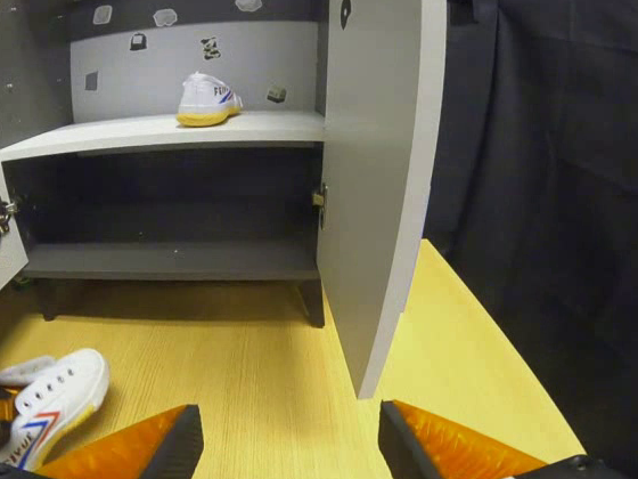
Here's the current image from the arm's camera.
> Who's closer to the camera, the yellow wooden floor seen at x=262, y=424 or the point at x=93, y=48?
That's the yellow wooden floor seen at x=262, y=424.
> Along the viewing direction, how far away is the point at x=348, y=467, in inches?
The camera is 13.0 in from the point at x=348, y=467.
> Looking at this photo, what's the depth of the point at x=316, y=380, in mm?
That's 456 mm.
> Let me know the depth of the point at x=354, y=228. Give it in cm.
The depth is 30.8 cm.
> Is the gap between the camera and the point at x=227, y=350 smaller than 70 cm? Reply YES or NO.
YES
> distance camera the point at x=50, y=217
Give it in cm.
Roughly 52.4 cm.
